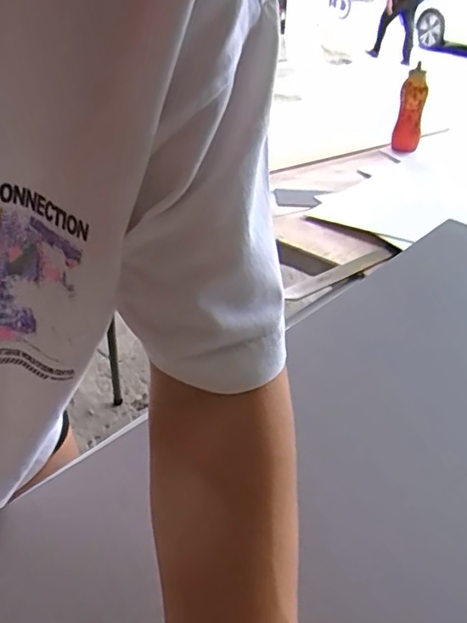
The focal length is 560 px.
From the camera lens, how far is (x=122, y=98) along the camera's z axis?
20.9cm

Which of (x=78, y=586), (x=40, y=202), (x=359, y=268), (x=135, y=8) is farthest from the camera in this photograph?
(x=359, y=268)

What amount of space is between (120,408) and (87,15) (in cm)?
145.2

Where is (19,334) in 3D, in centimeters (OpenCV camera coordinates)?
(-11.0, 1.2, 28.9)

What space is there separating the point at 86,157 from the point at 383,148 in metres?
1.14

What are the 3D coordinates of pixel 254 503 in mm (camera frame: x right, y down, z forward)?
(10, 89, 257)

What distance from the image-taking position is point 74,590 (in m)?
0.38

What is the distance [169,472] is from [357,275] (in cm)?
52.7

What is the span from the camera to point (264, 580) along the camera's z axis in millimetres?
253

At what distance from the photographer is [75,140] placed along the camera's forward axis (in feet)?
0.72

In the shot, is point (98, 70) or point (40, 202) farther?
point (40, 202)

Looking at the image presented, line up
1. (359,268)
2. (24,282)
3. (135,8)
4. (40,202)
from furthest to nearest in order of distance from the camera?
(359,268), (24,282), (40,202), (135,8)

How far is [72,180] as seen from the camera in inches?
9.01

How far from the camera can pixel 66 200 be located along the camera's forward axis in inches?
9.26

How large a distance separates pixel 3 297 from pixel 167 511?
0.14 metres

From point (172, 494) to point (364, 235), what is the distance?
0.64 metres

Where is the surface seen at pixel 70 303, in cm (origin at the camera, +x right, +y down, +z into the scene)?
(-7.7, -0.3, 26.4)

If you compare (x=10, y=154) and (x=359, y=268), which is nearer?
(x=10, y=154)

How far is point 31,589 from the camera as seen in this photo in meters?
0.37

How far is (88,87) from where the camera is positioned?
0.688 feet

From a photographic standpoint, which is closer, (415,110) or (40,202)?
(40,202)

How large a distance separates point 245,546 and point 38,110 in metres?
0.20

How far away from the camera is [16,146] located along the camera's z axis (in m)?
0.22
